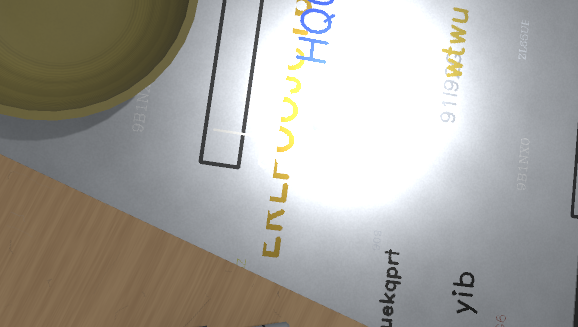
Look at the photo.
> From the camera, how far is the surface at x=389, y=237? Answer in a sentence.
I'd say 9.8 inches.
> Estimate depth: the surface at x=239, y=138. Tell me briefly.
Roughly 9.4 inches from the viewpoint.
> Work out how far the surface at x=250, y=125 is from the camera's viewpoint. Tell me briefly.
9.4 inches, roughly.
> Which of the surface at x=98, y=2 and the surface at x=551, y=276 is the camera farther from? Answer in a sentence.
The surface at x=551, y=276 is the farther one.
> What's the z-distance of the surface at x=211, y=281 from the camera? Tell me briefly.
Approximately 9.1 inches.
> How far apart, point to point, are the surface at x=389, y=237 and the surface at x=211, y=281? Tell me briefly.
Estimated: 2.9 inches.
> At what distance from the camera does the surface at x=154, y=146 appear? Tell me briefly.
9.1 inches.
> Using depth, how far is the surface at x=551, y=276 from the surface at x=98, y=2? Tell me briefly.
Approximately 8.4 inches.
